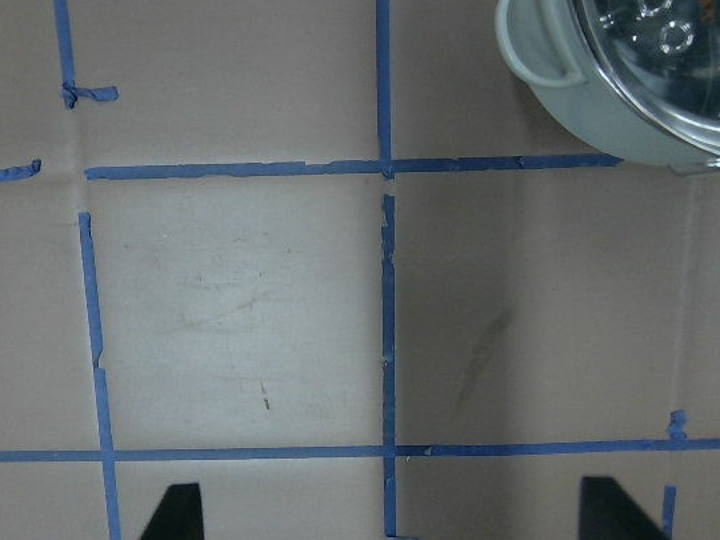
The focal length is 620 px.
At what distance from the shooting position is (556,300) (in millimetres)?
500

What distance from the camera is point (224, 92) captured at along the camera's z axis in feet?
1.529

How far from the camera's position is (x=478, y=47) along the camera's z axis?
0.463 metres

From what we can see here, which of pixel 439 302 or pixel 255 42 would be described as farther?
pixel 439 302

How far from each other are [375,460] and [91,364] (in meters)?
0.251

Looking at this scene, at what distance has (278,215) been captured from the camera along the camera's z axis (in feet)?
1.589

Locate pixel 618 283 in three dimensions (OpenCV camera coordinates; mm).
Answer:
(205, 11, 498)

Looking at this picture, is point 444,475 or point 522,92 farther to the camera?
point 444,475

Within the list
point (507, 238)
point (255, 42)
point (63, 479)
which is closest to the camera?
point (255, 42)

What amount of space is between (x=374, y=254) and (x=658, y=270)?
225 mm

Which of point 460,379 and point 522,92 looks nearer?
point 522,92

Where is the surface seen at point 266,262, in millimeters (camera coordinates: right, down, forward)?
(-75, -6, 491)

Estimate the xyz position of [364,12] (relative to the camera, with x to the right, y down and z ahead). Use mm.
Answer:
(3, -190, 457)

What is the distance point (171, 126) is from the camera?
18.51 inches

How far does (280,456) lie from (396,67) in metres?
0.331

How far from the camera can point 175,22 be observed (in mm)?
456

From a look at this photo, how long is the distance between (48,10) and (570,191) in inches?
16.46

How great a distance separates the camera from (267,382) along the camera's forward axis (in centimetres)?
51.0

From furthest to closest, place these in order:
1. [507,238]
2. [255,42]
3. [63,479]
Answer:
[63,479], [507,238], [255,42]

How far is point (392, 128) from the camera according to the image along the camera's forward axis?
473mm

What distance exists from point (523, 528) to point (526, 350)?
6.40 inches

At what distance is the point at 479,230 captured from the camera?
0.489 meters

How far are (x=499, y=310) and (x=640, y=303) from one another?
113 mm
